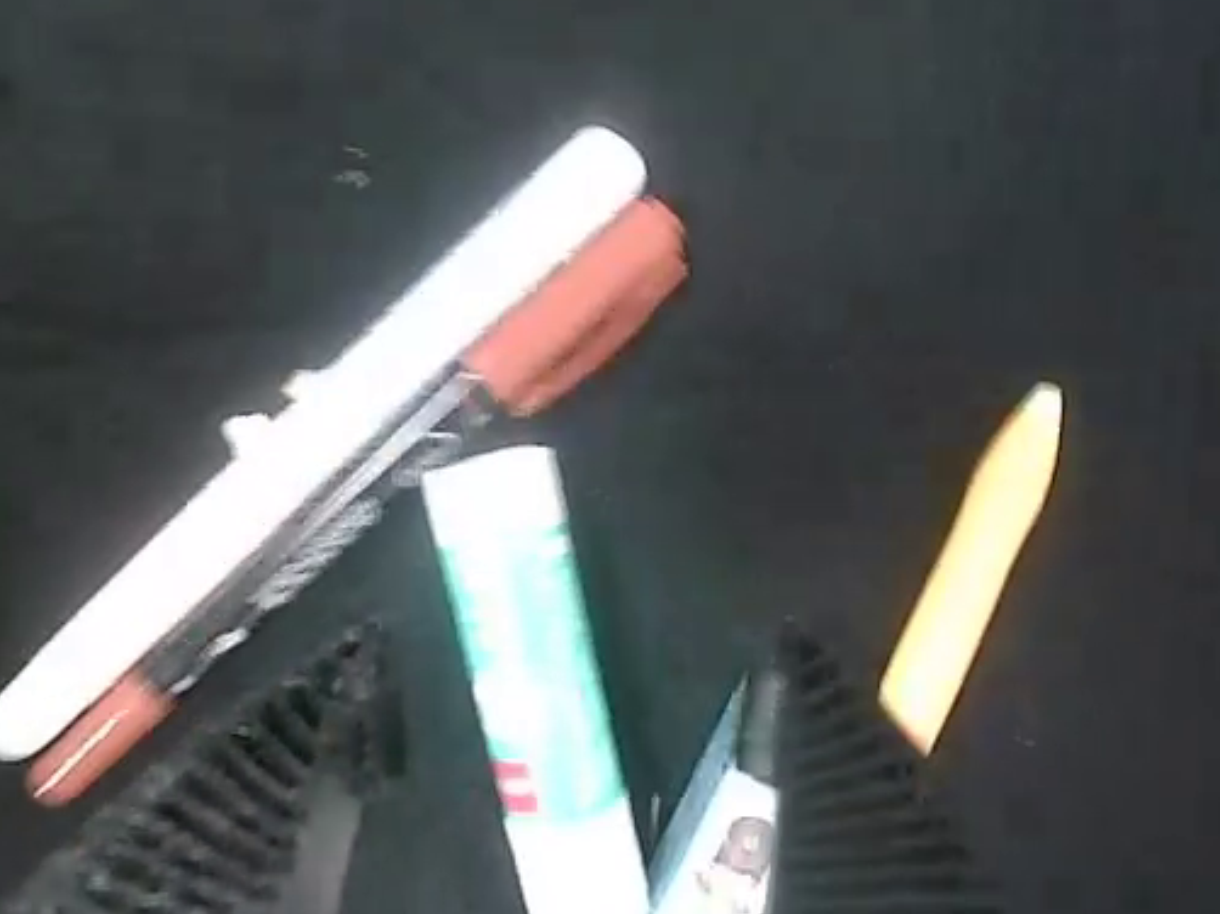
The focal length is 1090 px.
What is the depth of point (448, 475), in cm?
16.9
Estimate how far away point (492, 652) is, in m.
0.170
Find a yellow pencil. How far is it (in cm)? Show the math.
Position in the image: (973, 562)
Edge pixels: (942, 548), (1008, 578)
Size in pixels = √((1008 − 942)² + (578 − 548)²) = 72 px
True size ≈ 1.2 cm
Distance = focal length × true size ÷ size in pixels = 1090 × 1.2 ÷ 72 = 18.2 cm
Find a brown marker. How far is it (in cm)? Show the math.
Position in the image: (560, 334)
Edge pixels: (31, 794), (682, 228)
Size in pixels = √((682 − 31)² + (794 − 228)²) = 863 px
True size ≈ 14.7 cm
Distance = focal length × true size ÷ size in pixels = 1090 × 14.7 ÷ 863 = 18.6 cm
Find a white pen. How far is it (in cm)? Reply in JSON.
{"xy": [331, 441], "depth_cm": 18.3}
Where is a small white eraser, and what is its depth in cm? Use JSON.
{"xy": [693, 893], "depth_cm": 17.9}
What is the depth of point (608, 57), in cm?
18.5
